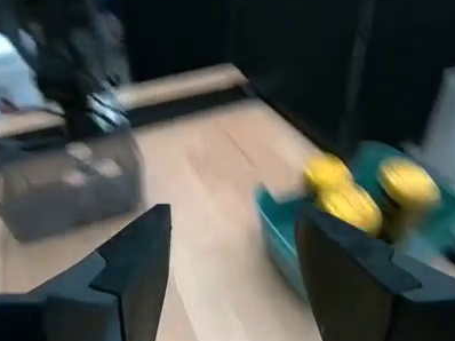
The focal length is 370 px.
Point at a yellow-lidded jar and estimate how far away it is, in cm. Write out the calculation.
Pixel: (346, 203)
Edge pixels: (325, 190), (381, 219)
Span in pixels = sqrt((381 - 325)^2 + (219 - 190)^2) = 63 px
True span ≈ 5.7 cm
Distance from the camera = focal length * true span / span in pixels = 370 * 5.7 / 63 = 33.5 cm
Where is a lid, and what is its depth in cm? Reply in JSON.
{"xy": [410, 187], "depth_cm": 36.7}
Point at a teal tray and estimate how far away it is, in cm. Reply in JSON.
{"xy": [433, 238], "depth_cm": 35.7}
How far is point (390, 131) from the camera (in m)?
1.868
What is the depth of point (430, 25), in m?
1.571
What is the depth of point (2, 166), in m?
0.522
